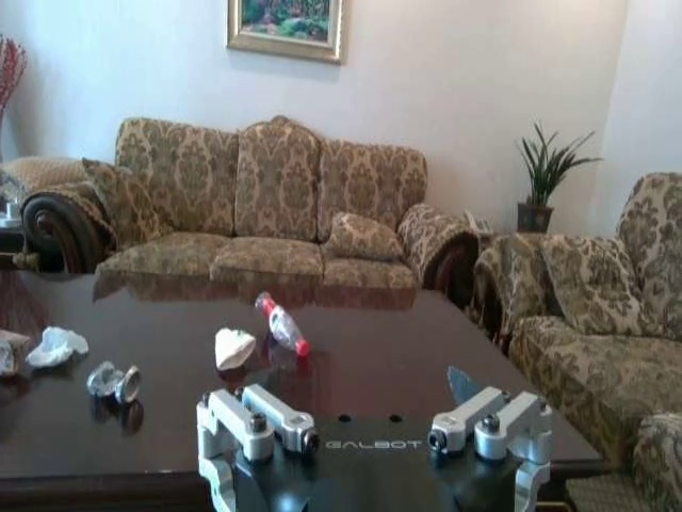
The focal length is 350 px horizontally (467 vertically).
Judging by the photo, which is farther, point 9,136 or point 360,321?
point 9,136

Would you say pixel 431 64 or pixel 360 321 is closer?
pixel 360 321

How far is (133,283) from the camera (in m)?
1.267

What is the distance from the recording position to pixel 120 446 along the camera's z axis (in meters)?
0.618

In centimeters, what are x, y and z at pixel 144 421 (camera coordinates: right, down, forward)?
(-39.6, 23.7, 67.3)

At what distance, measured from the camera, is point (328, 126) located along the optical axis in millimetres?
2575

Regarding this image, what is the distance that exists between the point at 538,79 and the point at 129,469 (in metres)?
3.103

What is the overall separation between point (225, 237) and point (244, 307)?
3.614ft

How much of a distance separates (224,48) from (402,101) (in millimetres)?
1304

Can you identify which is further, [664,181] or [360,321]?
[664,181]

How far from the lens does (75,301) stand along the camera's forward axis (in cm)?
109.2

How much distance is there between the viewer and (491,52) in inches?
103.42

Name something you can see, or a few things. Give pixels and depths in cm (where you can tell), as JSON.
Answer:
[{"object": "silvery wrapper", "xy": [112, 381], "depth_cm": 71.3}, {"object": "clear red-capped bottle", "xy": [281, 323]}]

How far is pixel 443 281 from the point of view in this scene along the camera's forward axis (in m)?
1.898

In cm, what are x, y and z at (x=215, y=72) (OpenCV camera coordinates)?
(-91.4, -98.6, 241.9)

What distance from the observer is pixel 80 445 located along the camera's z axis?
613 millimetres

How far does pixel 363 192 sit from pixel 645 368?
1.588m

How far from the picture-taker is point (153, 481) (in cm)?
58.7
